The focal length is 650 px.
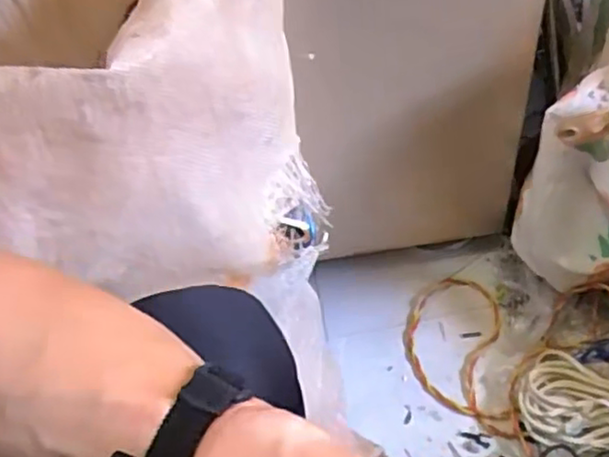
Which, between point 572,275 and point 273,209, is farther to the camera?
point 572,275

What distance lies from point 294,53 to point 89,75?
1.420 ft

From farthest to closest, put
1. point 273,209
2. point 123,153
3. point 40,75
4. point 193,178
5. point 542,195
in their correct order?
1. point 542,195
2. point 273,209
3. point 193,178
4. point 123,153
5. point 40,75

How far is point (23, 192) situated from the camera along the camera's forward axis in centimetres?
36.6

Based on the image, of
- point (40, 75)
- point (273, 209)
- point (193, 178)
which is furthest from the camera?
point (273, 209)

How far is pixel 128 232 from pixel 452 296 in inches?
22.62

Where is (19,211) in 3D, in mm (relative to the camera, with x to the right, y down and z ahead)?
(-144, -10, 375)

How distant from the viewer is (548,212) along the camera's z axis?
0.763 meters

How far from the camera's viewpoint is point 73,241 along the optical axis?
1.375 ft

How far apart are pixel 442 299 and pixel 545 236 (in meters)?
0.187

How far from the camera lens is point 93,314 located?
1.063 feet

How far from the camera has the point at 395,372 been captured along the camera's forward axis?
854 mm

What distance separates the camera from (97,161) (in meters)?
0.382

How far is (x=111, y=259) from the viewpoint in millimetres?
441

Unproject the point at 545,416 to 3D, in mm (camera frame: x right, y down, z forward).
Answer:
(296, 231, 765)

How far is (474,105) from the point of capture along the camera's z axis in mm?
767

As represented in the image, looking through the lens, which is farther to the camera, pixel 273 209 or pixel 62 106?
pixel 273 209

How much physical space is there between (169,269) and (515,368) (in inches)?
20.74

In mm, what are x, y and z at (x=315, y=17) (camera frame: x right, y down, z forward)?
(15, -221, 681)

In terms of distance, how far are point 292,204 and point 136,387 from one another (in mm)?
287

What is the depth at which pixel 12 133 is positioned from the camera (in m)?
0.334

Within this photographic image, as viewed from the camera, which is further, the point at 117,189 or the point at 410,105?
the point at 410,105

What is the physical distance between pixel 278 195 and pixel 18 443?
0.916 feet
